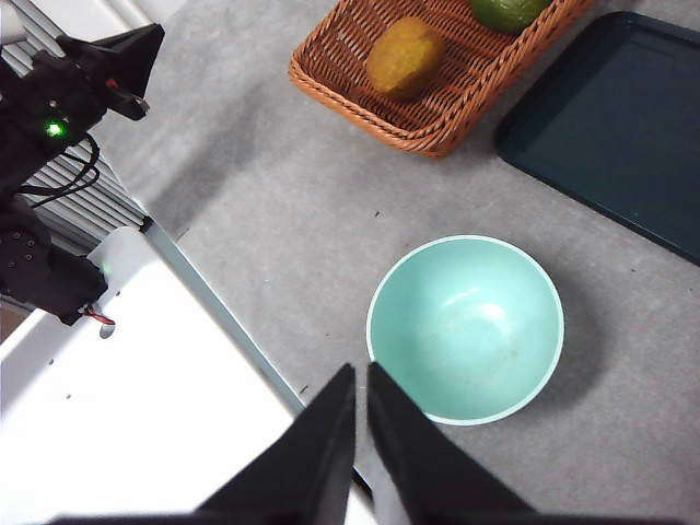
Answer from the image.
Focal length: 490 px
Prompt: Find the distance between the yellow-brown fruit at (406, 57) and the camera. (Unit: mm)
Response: ~417 millimeters

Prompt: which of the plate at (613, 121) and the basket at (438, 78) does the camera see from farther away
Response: The basket

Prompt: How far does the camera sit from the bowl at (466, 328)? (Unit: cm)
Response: ~35.8 centimeters

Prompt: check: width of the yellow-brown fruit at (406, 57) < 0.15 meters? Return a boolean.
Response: True

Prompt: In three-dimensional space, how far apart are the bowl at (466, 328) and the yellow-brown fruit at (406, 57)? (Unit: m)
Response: ~0.232 meters

